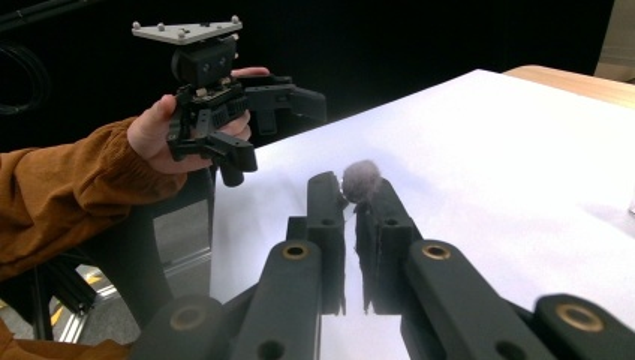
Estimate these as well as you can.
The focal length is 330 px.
Between the spot at pixel (x=533, y=176) and the spot at pixel (x=447, y=107), the lens is nearest to the spot at pixel (x=533, y=176).
Comparing how far the spot at pixel (x=566, y=180) and the spot at pixel (x=41, y=245) are from the camera, the nearer is the spot at pixel (x=566, y=180).
The estimated distance from the spot at pixel (x=41, y=245) to the spot at pixel (x=447, y=107) is 54.8 cm.
From where the picture was taken, the spot at pixel (x=509, y=192) is about 30.9 cm away.
